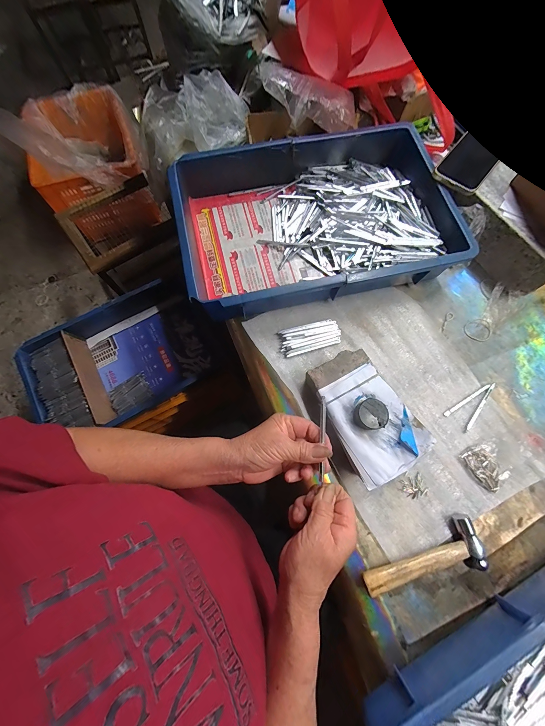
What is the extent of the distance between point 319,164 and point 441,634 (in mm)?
710

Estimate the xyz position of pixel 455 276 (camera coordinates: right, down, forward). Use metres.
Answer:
(0.318, -0.150, 0.473)

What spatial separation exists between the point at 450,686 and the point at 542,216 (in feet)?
1.91

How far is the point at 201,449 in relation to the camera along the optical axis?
29.8cm

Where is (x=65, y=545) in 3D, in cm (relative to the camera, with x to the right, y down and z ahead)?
(-13.4, 11.9, 17.7)

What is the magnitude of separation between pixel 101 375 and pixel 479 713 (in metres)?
0.82

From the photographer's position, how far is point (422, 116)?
54.7cm

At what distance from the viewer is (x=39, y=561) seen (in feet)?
0.53

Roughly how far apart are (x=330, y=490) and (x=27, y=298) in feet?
4.02

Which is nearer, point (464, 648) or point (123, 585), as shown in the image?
point (123, 585)

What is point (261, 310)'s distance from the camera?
436mm

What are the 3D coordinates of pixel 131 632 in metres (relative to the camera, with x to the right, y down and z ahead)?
(-0.089, 0.169, 0.171)

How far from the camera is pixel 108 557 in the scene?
190 mm

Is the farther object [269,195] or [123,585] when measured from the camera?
[269,195]

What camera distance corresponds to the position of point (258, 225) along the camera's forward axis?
487 millimetres

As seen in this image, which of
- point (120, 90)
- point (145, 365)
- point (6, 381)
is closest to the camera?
point (145, 365)

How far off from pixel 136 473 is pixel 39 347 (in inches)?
21.23

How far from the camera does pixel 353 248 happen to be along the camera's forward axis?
17.83 inches

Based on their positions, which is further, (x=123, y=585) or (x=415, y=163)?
(x=415, y=163)

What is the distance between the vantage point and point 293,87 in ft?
1.42

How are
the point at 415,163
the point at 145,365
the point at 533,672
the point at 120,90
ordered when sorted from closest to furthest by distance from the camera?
the point at 533,672, the point at 415,163, the point at 145,365, the point at 120,90

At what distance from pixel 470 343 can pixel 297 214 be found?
0.36 meters

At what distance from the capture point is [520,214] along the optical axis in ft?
1.34
